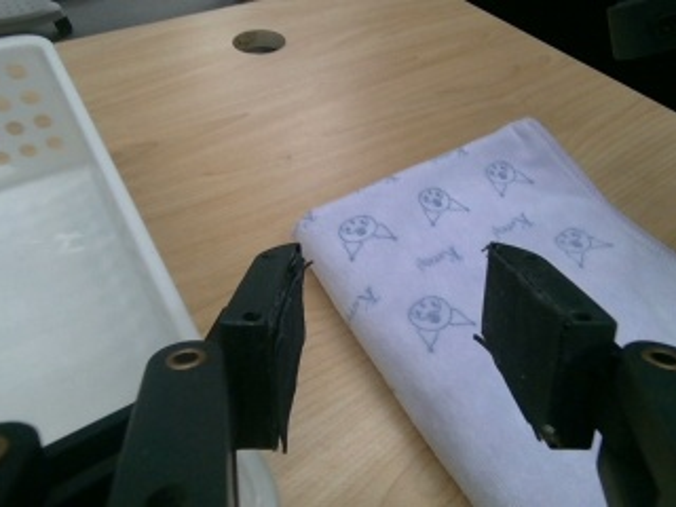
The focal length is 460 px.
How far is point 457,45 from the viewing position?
442 mm

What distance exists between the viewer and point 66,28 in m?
1.61

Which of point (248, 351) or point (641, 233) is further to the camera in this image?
point (641, 233)

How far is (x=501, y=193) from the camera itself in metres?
0.27

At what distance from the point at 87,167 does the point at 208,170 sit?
76mm

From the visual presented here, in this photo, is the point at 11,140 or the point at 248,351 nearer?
the point at 248,351

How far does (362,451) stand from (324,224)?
0.11 metres

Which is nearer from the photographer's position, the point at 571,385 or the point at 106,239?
the point at 571,385

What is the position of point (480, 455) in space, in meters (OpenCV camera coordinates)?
(0.054, 0.077, 0.172)

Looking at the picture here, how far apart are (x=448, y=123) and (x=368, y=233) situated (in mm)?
166

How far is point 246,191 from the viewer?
0.30 m

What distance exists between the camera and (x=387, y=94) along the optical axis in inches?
14.96

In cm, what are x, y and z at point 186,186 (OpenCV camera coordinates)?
(-9.8, -4.3, 30.0)

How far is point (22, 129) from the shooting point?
274mm

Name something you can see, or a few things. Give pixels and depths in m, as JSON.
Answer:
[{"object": "towel", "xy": [448, 307], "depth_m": 0.211}]

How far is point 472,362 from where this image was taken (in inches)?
7.58

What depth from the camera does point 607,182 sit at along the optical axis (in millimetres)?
317

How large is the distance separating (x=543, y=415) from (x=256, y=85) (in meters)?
0.36
